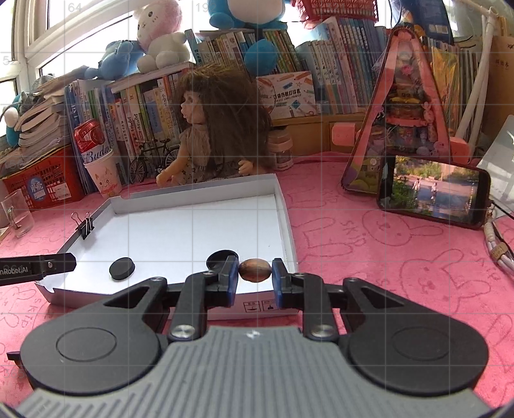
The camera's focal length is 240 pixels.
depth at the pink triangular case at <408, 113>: 10.4 in
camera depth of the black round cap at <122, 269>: 9.6 in
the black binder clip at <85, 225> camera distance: 11.9 in
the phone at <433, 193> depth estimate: 9.8 in
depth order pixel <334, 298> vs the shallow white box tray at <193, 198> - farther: the shallow white box tray at <193, 198>
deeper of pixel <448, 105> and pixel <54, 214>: pixel <54, 214>
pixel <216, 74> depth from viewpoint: 13.8 in
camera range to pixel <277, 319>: 7.1 in
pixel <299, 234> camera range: 11.1 in
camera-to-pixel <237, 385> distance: 1.5 in
